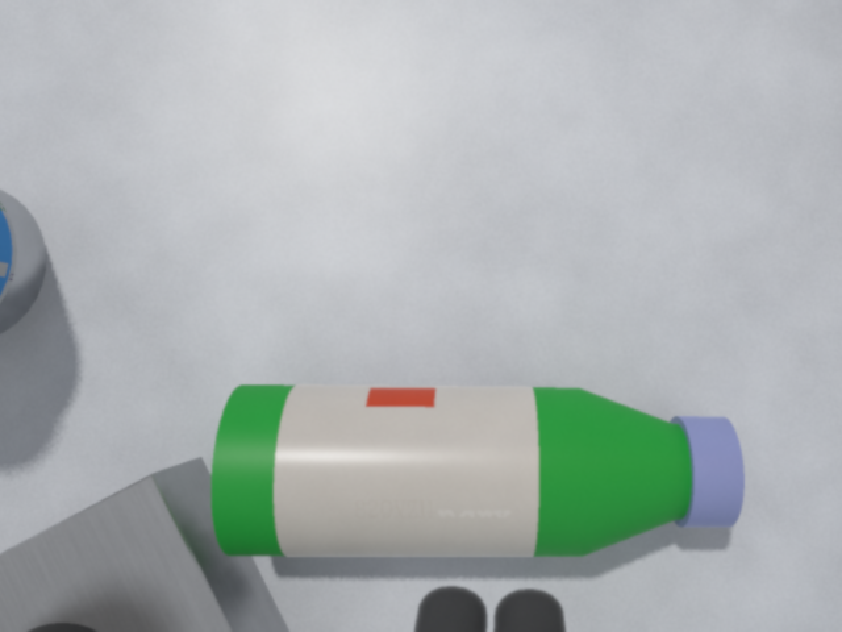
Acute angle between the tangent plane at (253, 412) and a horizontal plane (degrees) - 45°
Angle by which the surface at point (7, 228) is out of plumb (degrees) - 0°
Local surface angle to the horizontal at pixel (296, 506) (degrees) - 16°
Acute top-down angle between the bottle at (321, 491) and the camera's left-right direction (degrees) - 1°
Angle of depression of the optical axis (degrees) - 85°
